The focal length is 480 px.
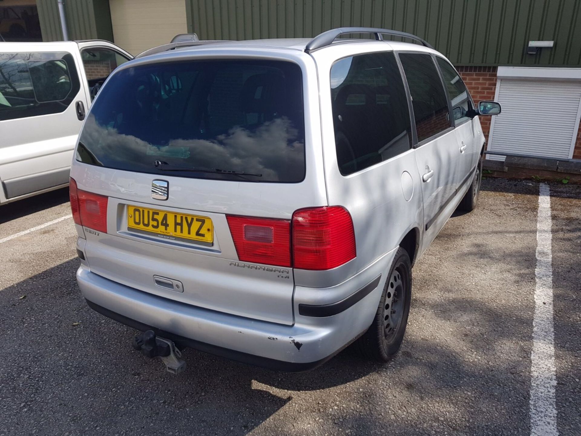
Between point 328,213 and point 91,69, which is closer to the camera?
point 328,213

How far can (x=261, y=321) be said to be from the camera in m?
2.21

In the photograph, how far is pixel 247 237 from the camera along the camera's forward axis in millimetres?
2141

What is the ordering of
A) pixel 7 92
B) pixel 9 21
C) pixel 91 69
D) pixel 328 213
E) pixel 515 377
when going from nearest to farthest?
1. pixel 328 213
2. pixel 515 377
3. pixel 7 92
4. pixel 91 69
5. pixel 9 21

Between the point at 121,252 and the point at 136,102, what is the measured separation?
806 mm

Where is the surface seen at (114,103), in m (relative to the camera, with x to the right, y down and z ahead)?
(-0.98, -0.64, 2.67)

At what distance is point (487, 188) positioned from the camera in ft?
22.6

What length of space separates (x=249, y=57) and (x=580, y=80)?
6.63m

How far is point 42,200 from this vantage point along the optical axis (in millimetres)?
6559

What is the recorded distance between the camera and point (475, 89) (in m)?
7.83

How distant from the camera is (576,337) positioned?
3.20m

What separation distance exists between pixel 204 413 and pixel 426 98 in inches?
99.0

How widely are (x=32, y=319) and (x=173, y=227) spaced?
1.94m

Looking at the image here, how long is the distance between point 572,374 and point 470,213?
314 centimetres

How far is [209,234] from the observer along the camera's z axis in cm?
222

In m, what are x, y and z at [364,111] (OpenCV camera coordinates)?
(0.39, -0.56, 2.51)

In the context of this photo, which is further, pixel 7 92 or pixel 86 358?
pixel 7 92

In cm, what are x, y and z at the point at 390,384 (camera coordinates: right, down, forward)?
(58, 96, 278)

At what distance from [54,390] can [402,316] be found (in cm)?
213

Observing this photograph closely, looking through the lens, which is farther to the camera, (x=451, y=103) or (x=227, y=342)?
(x=451, y=103)

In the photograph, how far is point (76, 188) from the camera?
270cm

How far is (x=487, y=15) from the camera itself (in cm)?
732

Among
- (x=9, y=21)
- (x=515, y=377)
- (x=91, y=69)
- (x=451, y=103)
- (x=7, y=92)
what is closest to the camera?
(x=515, y=377)
